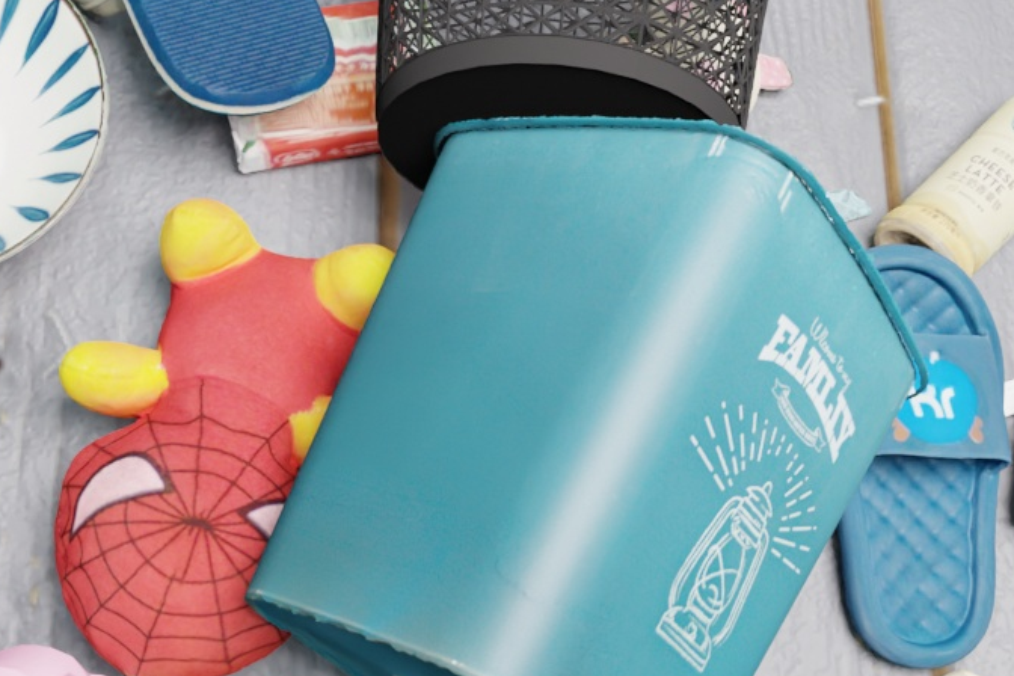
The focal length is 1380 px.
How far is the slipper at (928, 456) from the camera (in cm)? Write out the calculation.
Edge pixels: (950, 261), (904, 667)
True span across the view: about 20.4 cm
Apparent span = sqrt((950 - 904)^2 + (667 - 261)^2) = 409 px
Depth = focal length * true span / apparent span = 1380 * 20.4 / 409 = 68.8 cm
